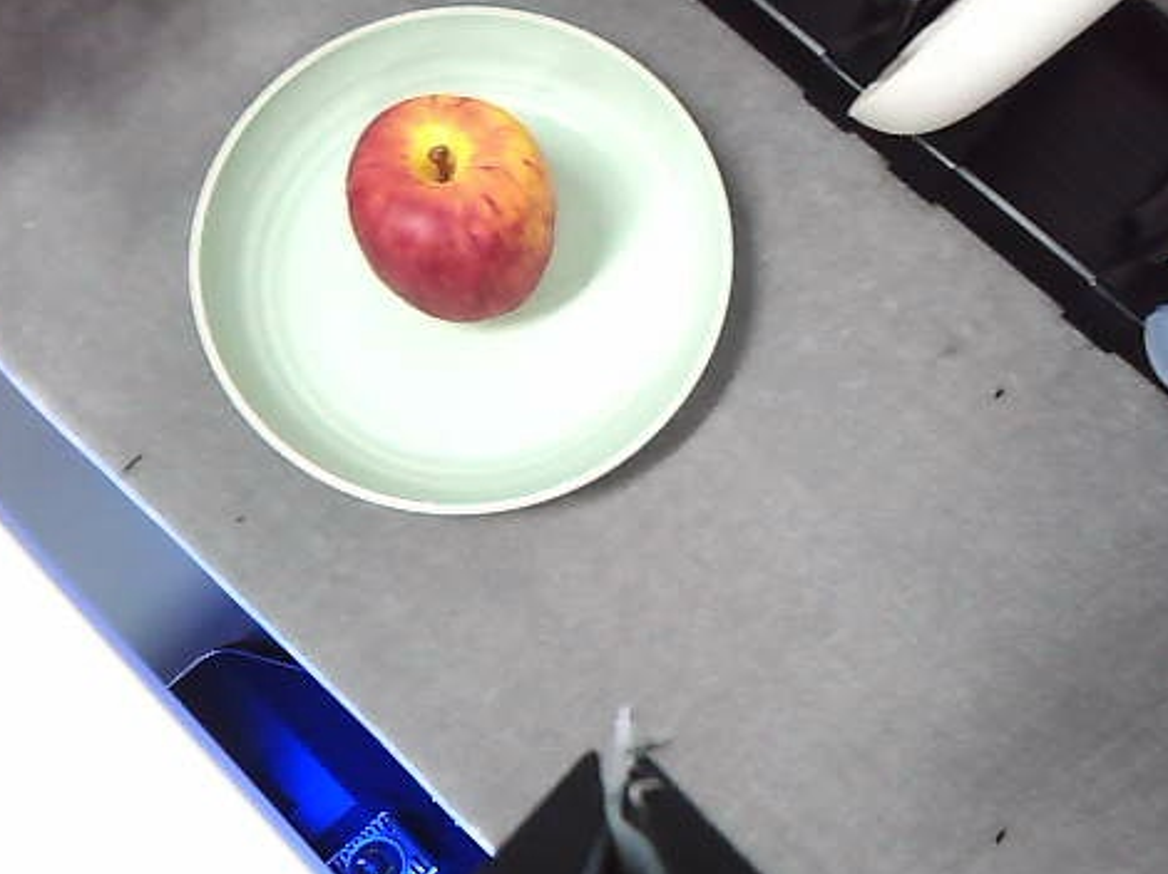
Prompt: The apple at (453, 209) less wide than 10 centimeters? (yes/no)
Response: yes

Prompt: Distance from the apple at (453, 209) to the plate at (600, 346), in centimetres? Just the number.
Response: 8.6

